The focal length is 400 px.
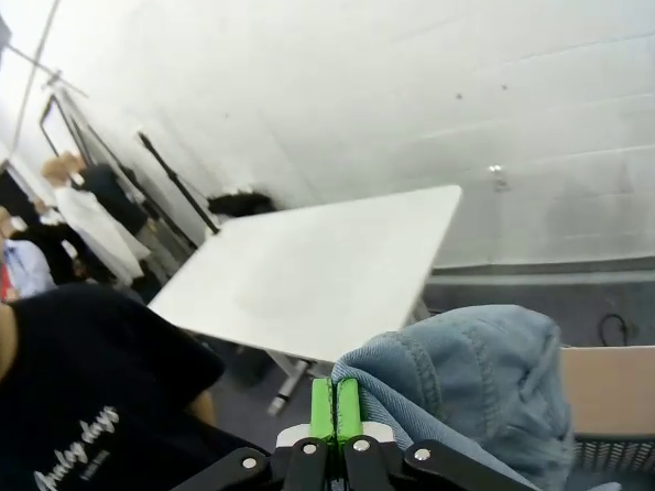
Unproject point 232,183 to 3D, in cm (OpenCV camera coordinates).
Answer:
(-38.2, -25.3, 158.1)

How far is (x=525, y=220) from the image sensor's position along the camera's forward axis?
109.9 cm

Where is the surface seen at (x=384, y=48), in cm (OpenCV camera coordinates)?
(14.7, -49.6, 92.4)

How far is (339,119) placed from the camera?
1.149 m

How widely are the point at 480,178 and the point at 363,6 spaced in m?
0.567

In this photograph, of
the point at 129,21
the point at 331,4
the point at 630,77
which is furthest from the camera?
the point at 129,21

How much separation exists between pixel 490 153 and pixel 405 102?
0.266 meters

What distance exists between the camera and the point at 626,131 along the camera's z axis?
75.3 cm

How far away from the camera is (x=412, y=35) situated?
0.867 meters

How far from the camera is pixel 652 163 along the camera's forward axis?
77.9 cm

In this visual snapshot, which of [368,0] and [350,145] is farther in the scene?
[350,145]

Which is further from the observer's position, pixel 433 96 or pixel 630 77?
pixel 433 96

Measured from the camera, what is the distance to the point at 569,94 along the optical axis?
77.6 cm

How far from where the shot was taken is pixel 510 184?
1037 mm

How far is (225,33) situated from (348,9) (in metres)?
0.424

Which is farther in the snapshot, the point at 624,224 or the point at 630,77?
the point at 624,224

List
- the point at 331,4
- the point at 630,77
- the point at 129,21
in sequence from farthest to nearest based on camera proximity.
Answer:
the point at 129,21
the point at 331,4
the point at 630,77

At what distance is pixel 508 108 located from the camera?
34.84 inches

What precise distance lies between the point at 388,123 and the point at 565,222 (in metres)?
0.597

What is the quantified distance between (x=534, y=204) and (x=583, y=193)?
0.508ft

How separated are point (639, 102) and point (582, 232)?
45.1cm

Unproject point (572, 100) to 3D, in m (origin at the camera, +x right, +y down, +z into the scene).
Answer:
(0.584, -0.344, 0.783)

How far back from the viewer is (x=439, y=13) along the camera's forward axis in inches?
31.31
